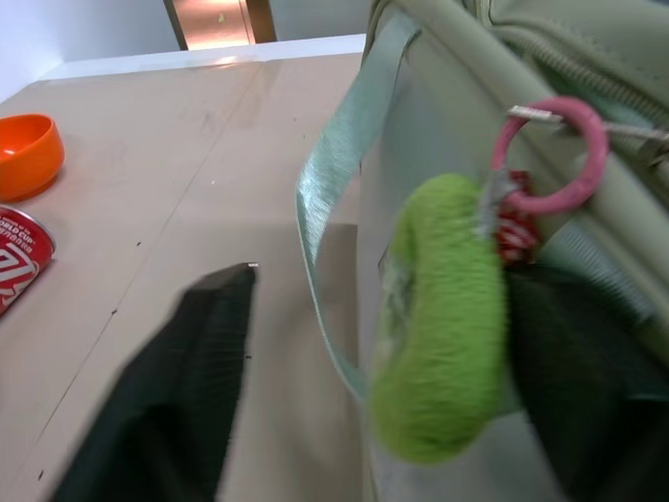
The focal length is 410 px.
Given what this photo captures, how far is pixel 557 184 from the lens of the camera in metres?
0.073

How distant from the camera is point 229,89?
0.552m

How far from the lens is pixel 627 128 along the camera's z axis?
7.0 centimetres

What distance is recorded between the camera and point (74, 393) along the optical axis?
0.240m

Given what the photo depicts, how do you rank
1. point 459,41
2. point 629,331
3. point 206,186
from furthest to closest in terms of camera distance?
point 206,186 > point 459,41 > point 629,331

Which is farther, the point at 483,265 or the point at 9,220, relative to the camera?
the point at 9,220

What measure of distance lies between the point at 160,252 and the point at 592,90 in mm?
308

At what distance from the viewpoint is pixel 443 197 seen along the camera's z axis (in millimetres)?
82

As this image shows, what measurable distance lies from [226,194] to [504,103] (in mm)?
315

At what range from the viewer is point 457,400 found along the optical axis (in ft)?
0.227

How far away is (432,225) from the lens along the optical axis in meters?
0.081

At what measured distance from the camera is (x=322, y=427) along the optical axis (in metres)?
0.208

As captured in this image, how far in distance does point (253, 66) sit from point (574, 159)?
617mm

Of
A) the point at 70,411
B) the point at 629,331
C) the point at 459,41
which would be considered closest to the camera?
the point at 629,331

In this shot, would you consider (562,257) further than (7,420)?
No

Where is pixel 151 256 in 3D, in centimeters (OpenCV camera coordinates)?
(-14.3, 0.6, 31.9)

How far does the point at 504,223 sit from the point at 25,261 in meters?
0.331

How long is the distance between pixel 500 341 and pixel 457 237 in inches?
0.79

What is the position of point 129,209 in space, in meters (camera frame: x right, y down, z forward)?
(-0.186, -0.035, 0.370)

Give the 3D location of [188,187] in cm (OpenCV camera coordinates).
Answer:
(-13.7, -5.7, 38.5)

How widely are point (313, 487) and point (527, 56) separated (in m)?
0.187

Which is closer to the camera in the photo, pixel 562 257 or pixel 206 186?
pixel 562 257

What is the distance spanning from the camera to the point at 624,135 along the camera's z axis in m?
0.071
